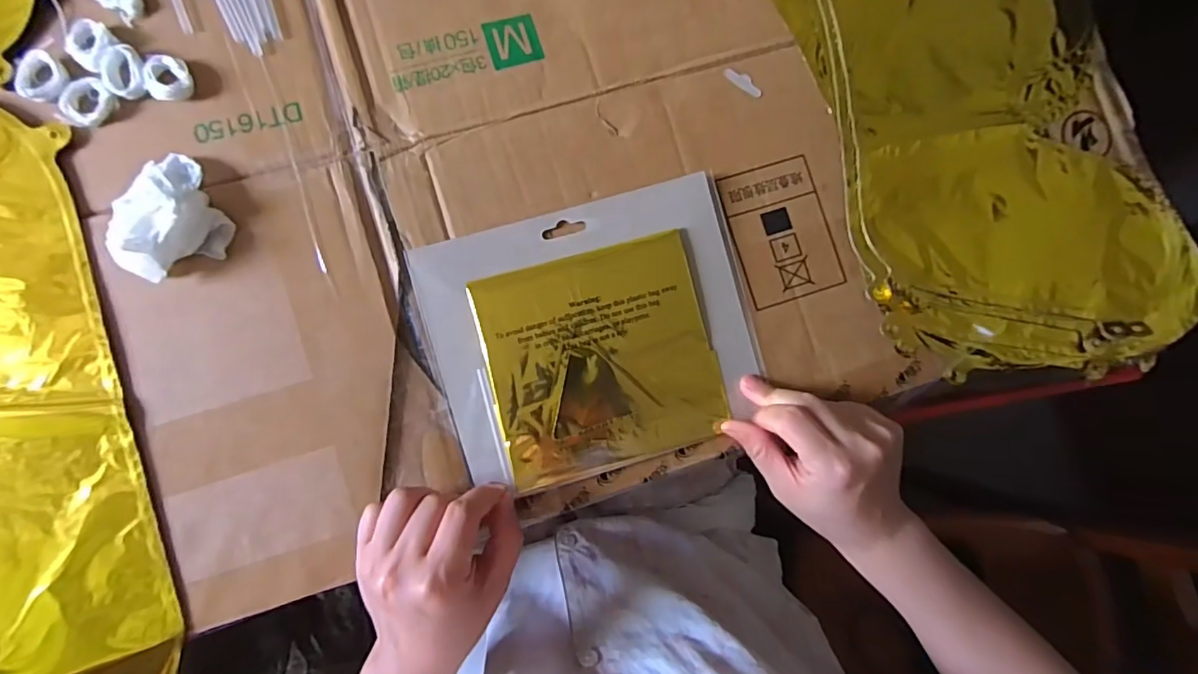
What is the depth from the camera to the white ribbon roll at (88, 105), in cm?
33.2
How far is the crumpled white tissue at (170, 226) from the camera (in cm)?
31.1
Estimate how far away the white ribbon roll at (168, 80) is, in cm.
32.9
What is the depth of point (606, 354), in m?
0.337
